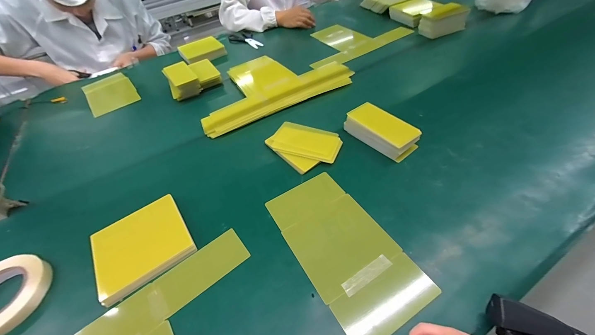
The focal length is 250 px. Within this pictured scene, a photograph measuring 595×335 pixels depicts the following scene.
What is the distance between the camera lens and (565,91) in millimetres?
748

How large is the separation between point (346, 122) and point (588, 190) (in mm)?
424

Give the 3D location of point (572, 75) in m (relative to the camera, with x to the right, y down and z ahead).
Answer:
(0.802, -0.267, 0.730)

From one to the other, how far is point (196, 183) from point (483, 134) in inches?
24.63

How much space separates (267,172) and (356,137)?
21.1 cm

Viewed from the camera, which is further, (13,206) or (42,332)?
(13,206)

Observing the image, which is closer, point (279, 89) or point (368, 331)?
point (368, 331)

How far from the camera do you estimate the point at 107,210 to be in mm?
524

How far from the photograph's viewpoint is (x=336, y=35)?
0.932 m

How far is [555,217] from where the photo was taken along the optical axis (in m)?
0.386

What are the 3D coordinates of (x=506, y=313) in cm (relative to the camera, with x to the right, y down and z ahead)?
(23.1, 16.1, 27.8)

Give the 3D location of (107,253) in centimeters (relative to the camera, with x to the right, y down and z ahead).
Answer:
(-30.8, 13.9, 40.6)

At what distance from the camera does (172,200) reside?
472mm

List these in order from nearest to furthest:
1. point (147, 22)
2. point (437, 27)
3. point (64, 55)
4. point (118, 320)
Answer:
point (118, 320) < point (437, 27) < point (64, 55) < point (147, 22)

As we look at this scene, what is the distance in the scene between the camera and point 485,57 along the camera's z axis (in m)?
0.991

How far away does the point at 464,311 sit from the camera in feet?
1.037

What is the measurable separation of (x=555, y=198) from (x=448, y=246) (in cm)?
21.2

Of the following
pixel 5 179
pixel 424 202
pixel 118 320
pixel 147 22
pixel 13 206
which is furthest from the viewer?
pixel 147 22

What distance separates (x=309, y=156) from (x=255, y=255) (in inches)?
8.63

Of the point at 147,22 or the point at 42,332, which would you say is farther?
the point at 147,22

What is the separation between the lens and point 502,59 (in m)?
0.983

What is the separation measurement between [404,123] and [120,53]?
1.153 metres

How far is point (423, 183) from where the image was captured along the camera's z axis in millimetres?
464
